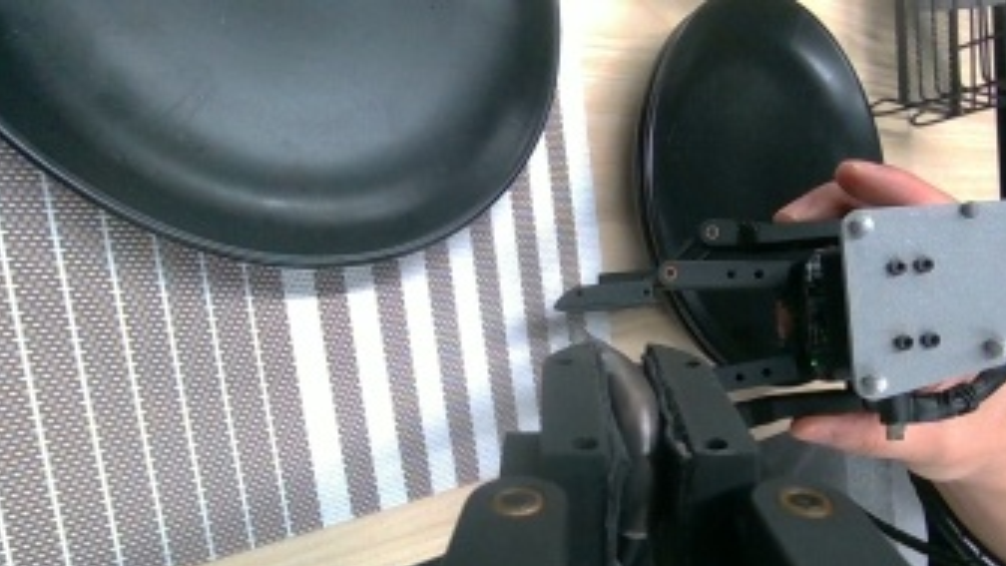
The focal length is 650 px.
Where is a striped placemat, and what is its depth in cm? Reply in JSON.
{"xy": [193, 405], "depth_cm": 21.7}
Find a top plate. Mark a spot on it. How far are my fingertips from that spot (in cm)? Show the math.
Where the fingertips would meet: pixel (612, 402), depth ~ 11.4 cm
Top plate: pixel (306, 130), depth ~ 22.9 cm
Forward = object depth - fingertip depth = 22.9 - 11.4 = 11.5 cm
Right of the fingertips ~ -9.8 cm
Down from the fingertips ~ -8.9 cm
Total distance = sqrt(forward**2 + right**2 + down**2) = sqrt(11.5**2 + (-9.8)**2 + (-8.9)**2) = 17.5 cm
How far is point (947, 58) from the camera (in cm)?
50.4
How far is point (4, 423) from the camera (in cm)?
18.8
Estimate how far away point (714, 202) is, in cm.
34.7
